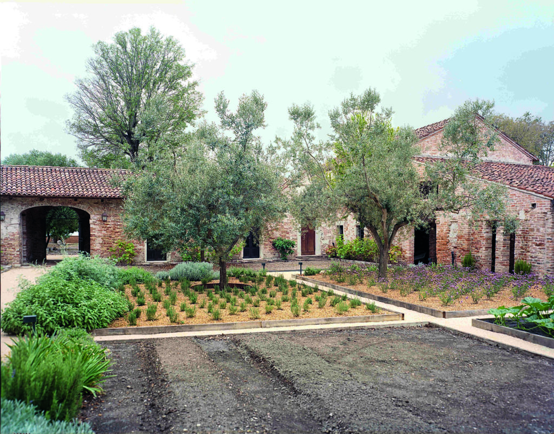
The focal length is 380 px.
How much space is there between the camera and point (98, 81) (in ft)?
86.0

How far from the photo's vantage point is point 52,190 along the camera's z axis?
18.4m

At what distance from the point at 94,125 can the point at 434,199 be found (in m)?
23.2

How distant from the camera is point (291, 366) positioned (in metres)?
5.42

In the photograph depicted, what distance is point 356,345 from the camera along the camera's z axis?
21.7ft

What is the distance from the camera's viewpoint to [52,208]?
950 inches

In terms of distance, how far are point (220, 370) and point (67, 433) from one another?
100 inches

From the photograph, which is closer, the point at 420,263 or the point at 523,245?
the point at 523,245

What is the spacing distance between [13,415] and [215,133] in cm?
933

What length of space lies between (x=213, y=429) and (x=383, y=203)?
10211 millimetres

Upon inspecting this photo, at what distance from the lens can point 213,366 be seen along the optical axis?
5398 millimetres

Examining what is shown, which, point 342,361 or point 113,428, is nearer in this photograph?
point 113,428

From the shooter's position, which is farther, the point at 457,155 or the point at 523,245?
the point at 523,245

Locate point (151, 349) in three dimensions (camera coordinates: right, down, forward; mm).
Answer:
(-2024, 2138, 6184)

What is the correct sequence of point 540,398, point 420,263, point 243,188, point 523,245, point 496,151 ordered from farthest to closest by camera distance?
point 496,151, point 420,263, point 523,245, point 243,188, point 540,398

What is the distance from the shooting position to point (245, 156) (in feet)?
35.2

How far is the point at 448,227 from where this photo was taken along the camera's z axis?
60.2 feet

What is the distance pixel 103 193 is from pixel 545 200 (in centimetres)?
1912

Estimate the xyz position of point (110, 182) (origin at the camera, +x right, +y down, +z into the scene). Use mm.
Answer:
(-7970, -1646, 18406)

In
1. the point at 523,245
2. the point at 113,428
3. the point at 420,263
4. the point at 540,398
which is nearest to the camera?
the point at 113,428

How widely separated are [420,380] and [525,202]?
12700 millimetres

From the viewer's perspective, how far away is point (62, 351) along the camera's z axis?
15.0 feet

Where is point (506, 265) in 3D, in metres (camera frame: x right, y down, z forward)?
(9.43, 2.01, 15.81)
